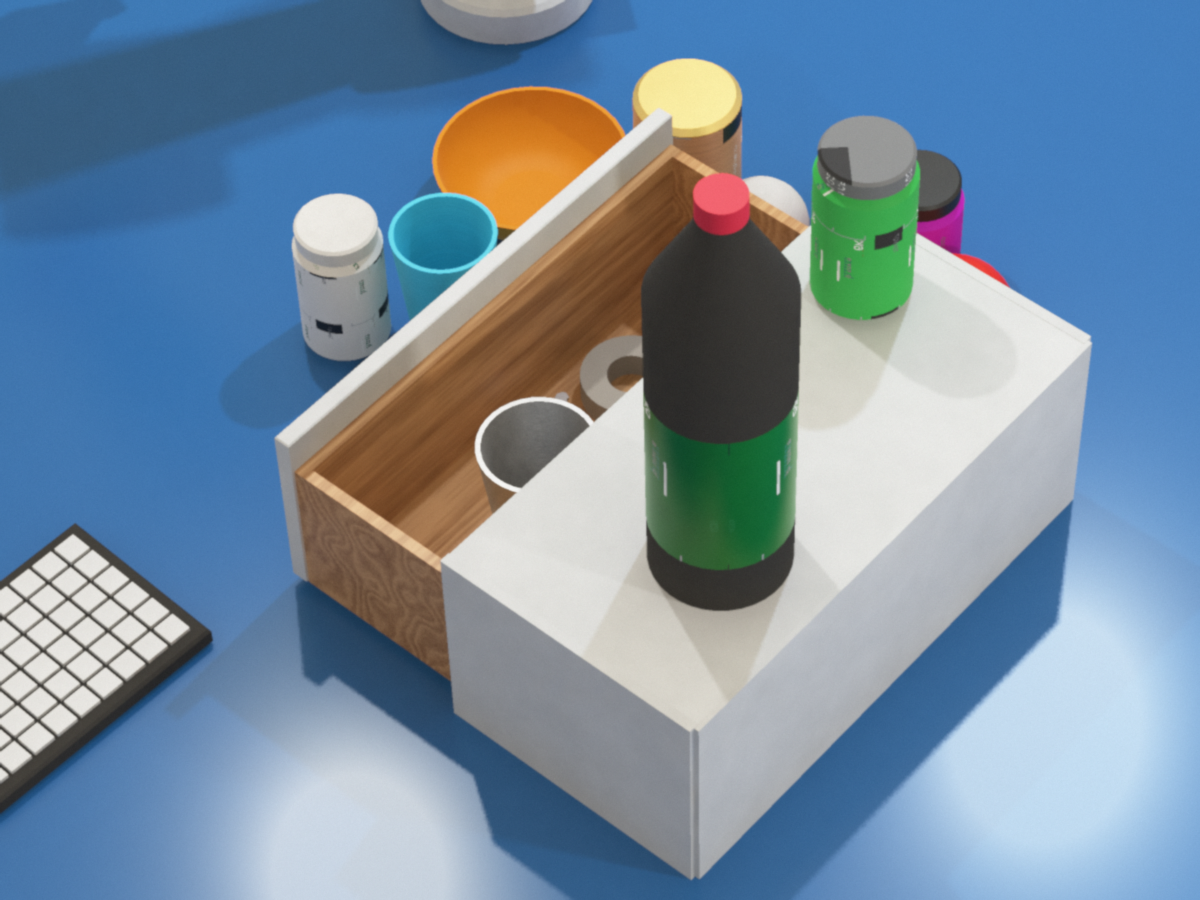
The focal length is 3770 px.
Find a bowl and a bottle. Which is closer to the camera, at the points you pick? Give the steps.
Bowl: at (521, 149), depth ≈ 265.7 cm
Bottle: at (720, 405), depth ≈ 206.9 cm
Depths: 206.9 < 265.7
Closer to the camera: bottle
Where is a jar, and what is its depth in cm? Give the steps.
Position in the image: (864, 218)
Edge pixels: (811, 216), (916, 219)
Size in pixels = √((916 − 811)² + (219 − 216)²) = 105 px
Physical size ≈ 6.4 cm
Distance = focal length × physical size / size in pixels = 3770 × 6.4 / 105 = 229.8 cm
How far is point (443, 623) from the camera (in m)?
2.325
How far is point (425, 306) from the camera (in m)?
2.497
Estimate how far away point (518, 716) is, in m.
2.303
